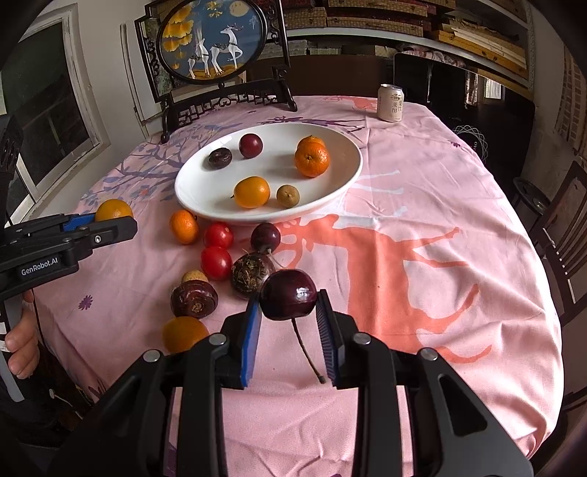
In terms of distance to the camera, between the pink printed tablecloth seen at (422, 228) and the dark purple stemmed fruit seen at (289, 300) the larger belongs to the pink printed tablecloth.
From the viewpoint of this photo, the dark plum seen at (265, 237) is 7.9in away.
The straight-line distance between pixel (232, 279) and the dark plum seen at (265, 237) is 1.9in.
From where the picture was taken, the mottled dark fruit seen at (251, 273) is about 7.0in away.
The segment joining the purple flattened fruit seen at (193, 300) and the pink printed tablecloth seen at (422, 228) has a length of 9.2in.
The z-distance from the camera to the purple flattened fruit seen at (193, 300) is 6.1in.
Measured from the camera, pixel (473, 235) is 7.7in away.
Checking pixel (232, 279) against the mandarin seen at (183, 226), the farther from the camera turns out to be the mandarin seen at (183, 226).
